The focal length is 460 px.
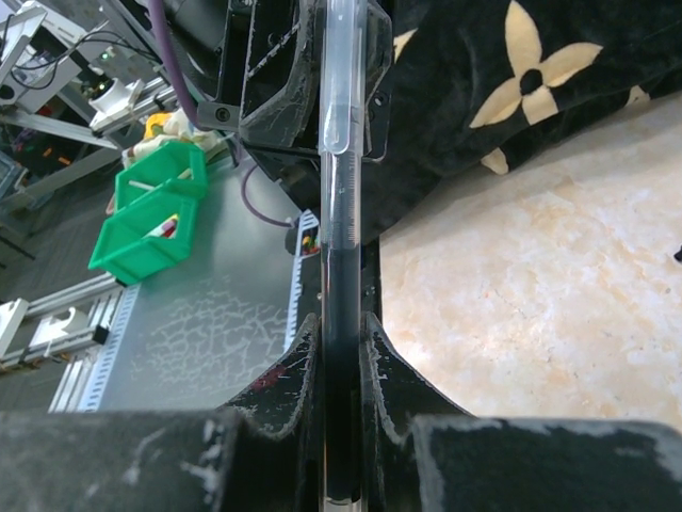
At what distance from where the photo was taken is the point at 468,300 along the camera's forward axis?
0.51 m

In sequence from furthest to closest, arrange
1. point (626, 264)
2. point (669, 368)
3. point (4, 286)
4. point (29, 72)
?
point (4, 286) → point (29, 72) → point (626, 264) → point (669, 368)

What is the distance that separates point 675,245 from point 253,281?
53.5cm

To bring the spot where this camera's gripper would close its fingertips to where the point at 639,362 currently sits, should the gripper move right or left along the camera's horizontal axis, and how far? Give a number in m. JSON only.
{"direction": "right", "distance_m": 0.263}

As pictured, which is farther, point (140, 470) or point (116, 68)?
point (116, 68)

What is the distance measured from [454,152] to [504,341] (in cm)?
23.0

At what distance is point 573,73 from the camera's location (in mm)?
474

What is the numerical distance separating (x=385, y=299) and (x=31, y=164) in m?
3.44

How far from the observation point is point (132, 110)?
1.36 m

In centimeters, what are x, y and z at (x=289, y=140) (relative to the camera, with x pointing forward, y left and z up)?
(17.7, 2.0, 4.4)

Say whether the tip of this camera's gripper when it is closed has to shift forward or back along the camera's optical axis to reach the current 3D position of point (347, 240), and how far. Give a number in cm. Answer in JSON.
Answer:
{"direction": "back", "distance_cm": 3.7}

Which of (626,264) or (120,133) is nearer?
(626,264)

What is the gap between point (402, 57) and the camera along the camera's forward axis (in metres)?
0.53

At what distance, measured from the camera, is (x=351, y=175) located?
112mm

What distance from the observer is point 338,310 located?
0.368ft

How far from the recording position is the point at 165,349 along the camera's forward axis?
71.5 centimetres

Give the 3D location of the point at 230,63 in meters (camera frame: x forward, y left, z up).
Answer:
(0.190, 0.045, 0.078)

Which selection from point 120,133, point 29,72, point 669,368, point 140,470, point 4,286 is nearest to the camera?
point 140,470

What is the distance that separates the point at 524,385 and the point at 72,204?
12.067ft

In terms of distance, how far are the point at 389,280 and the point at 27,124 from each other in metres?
2.96

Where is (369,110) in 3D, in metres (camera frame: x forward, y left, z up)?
(0.180, -0.011, 0.057)

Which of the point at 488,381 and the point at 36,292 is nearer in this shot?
the point at 488,381

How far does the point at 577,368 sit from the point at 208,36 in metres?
0.40

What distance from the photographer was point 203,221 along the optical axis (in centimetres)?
87.4

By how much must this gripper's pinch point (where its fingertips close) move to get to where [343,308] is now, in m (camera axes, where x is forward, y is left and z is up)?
(-0.037, 0.001, 0.009)

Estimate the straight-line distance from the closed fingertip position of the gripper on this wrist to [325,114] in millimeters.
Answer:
67

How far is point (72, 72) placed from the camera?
0.77 metres
